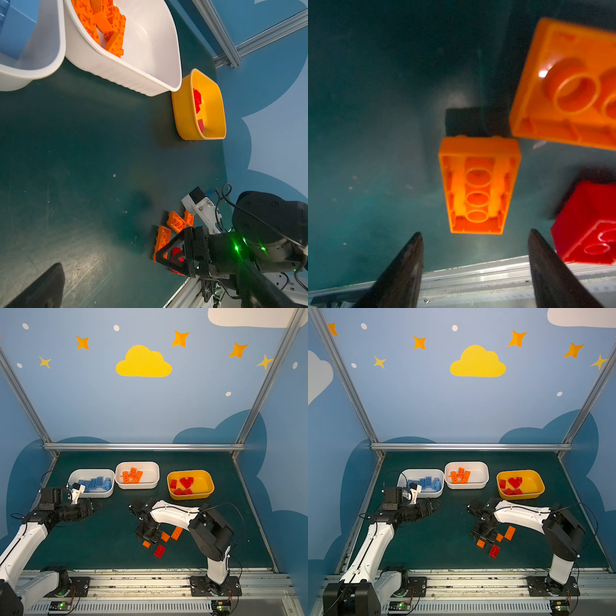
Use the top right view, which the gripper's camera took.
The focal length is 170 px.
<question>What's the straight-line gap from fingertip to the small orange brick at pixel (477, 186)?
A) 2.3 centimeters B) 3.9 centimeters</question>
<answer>B)</answer>
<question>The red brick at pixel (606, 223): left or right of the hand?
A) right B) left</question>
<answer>A)</answer>
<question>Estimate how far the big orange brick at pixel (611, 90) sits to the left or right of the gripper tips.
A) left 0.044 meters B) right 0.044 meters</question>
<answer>B)</answer>
